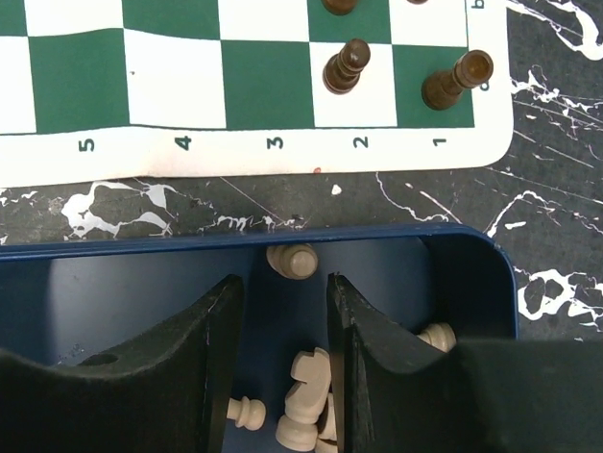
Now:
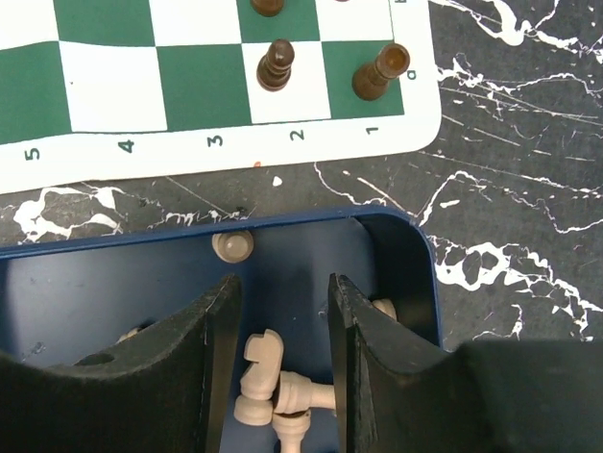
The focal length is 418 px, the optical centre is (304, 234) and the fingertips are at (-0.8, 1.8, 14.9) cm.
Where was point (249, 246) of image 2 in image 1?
[315, 263]
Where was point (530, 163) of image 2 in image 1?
out of view
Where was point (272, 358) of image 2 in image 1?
[321, 379]
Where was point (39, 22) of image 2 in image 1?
[105, 9]
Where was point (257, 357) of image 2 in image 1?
[306, 377]
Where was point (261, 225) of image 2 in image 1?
[325, 239]
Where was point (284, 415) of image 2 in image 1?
[330, 441]
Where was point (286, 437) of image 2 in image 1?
out of view
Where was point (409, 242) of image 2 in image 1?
[484, 265]
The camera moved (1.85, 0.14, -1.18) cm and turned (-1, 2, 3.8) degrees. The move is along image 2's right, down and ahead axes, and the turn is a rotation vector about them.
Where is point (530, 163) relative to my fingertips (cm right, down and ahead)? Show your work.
Same point in image 1: out of view, so can't triangulate
Depth by eye ≈ 22.2 cm
Right of the camera = (x - centre x) · depth / focal length = (530 - 304) · 22.2 / 418 = 12.0 cm
Down from the camera = (y - centre y) · depth / focal length = (163 - 234) · 22.2 / 418 = -3.8 cm
From the fingertips = (right, down, depth) - fingertips = (12.0, -3.8, 22.2) - (-0.8, 1.8, 14.9) = (12.8, -5.6, 7.3) cm
Between the fingers? no
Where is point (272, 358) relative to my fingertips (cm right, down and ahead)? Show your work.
Same point in image 1: (321, 379)
Lens distortion: small
Without the rotation = (321, 379) rotated by (1, -2, -3.8) degrees = (316, 370)
Shift in x = 316 - 272 = 44 px
Pixels from centre = 316 - 304 = 12 px
Depth = (focal length · move right - pixels from centre · move ahead) / shift = (418 · 1.85 - 12 · (-1.18)) / 44 = (773.3 - (-14.16)) / 44 = 787.46 / 44 = 17.9 cm
Right of the camera = (x - centre x) · depth / focal length = (272 - 304) · 17.9 / 418 = -1.4 cm
Down from the camera = (y - centre y) · depth / focal length = (358 - 234) · 17.9 / 418 = 5.3 cm
From the fingertips = (right, down, depth) - fingertips = (-1.4, 5.3, 17.9) - (-0.8, 1.8, 14.9) = (-0.6, 3.5, 3.0) cm
Between the fingers? no
